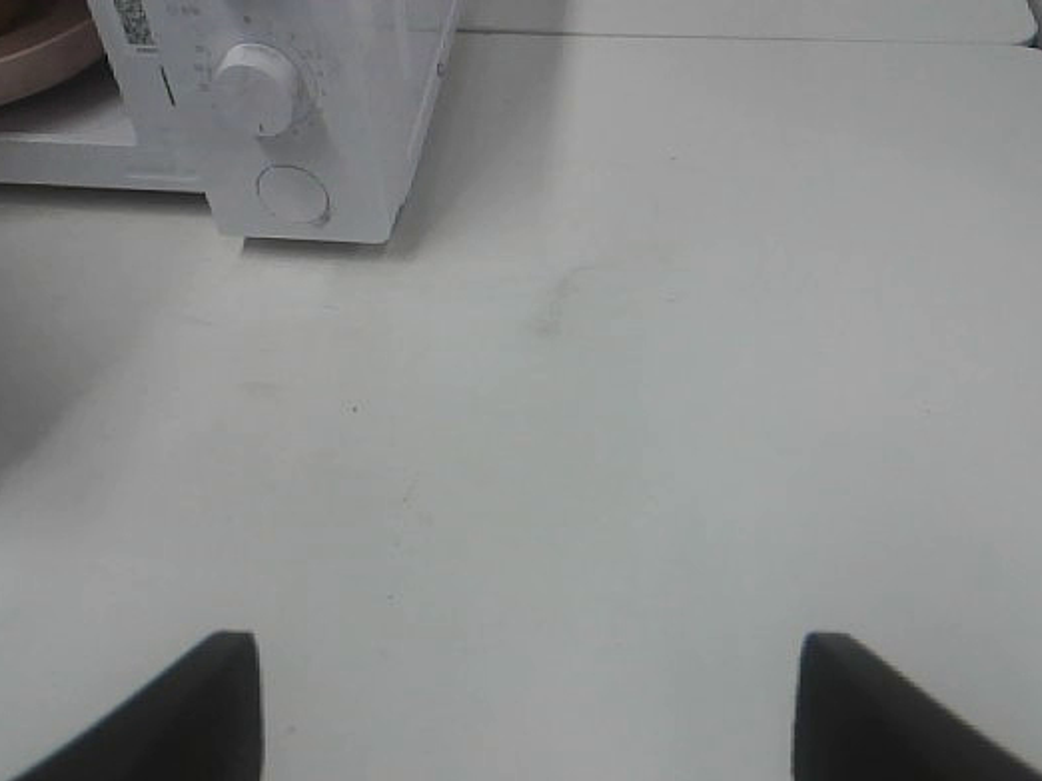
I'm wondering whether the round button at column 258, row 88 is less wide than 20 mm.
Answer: no
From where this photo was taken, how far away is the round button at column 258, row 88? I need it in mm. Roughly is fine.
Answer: ~438 mm
